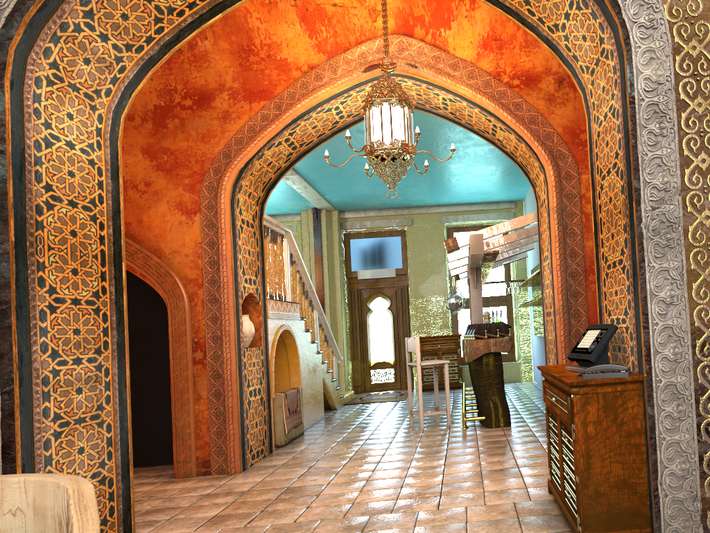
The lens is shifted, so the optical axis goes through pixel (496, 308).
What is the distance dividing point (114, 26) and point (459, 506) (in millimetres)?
4201

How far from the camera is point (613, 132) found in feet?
12.9

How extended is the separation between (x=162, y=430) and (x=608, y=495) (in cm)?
599

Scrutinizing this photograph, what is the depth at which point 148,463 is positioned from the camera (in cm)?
717

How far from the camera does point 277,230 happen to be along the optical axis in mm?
8501

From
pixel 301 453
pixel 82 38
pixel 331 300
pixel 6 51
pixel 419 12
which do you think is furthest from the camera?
pixel 331 300

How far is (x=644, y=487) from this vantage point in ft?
11.7

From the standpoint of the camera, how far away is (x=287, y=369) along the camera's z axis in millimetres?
8958

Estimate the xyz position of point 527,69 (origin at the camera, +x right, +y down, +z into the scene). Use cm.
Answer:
(30, -274, 677)

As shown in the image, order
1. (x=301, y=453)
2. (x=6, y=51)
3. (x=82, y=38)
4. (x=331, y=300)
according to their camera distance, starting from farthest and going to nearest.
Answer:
(x=331, y=300) → (x=301, y=453) → (x=82, y=38) → (x=6, y=51)

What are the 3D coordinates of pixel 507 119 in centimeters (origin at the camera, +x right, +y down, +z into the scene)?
(7, -214, 670)

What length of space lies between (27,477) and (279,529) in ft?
11.8

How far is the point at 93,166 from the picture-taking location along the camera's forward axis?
413 centimetres

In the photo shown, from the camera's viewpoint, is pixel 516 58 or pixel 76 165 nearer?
pixel 76 165

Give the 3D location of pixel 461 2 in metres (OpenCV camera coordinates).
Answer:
(-0.45, -3.32, 6.40)

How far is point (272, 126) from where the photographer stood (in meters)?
6.51

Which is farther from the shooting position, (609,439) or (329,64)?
(329,64)

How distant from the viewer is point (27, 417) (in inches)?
133

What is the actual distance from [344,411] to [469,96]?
663cm

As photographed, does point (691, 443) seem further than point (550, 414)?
No

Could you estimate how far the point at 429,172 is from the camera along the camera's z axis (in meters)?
11.3

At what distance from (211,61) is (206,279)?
7.86ft

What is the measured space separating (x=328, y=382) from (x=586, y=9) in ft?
28.1
